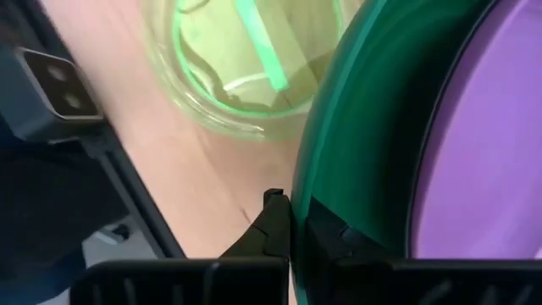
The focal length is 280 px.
Find the depth of the purple plate located at [490, 145]. A rough figure will do. Use a full sentence. Answer: The picture puts the purple plate located at [490, 145] at a depth of 13 cm.
Find the depth of the surface at [252, 172]. A rough figure will do. Use a full sentence. Answer: The picture puts the surface at [252, 172] at a depth of 21 cm.
Find the depth of the surface at [137, 214]. A rough figure will do. Use a full sentence. Answer: The picture puts the surface at [137, 214] at a depth of 21 cm.
Find the depth of the surface at [388, 119]. A rough figure will do. Use a full sentence. Answer: The picture puts the surface at [388, 119] at a depth of 12 cm.
Find the depth of the surface at [350, 141]. A rough figure will do. Use a full sentence. Answer: The picture puts the surface at [350, 141] at a depth of 12 cm.
Find the depth of the surface at [163, 192]. A rough figure will do. Use a full sentence. Answer: The picture puts the surface at [163, 192] at a depth of 21 cm.
